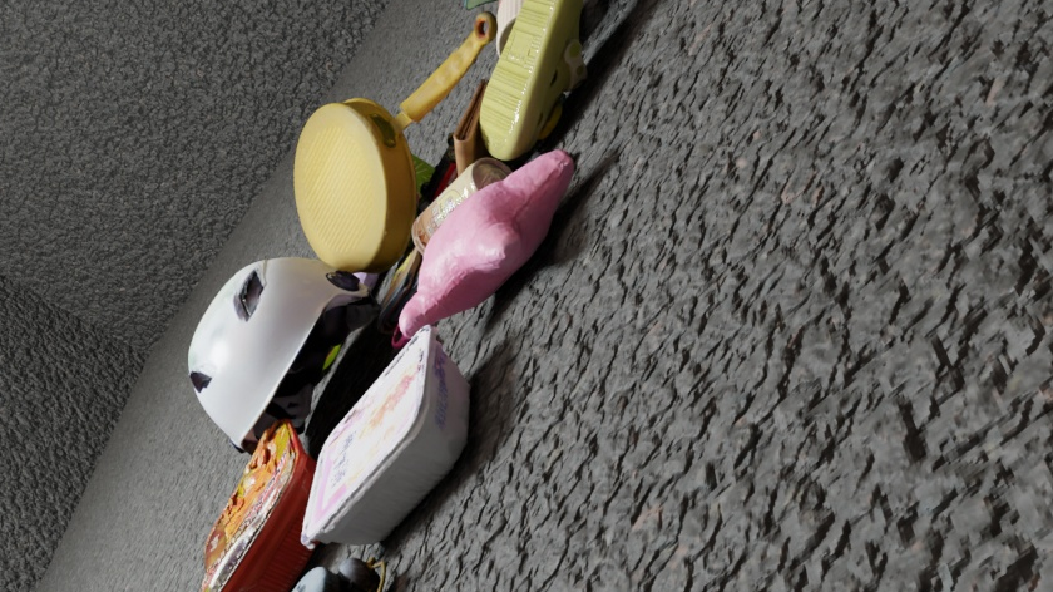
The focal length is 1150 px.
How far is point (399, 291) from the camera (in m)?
1.207
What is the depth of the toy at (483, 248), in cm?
98.0
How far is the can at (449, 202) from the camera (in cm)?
111.6
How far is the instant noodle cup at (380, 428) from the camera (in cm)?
92.0
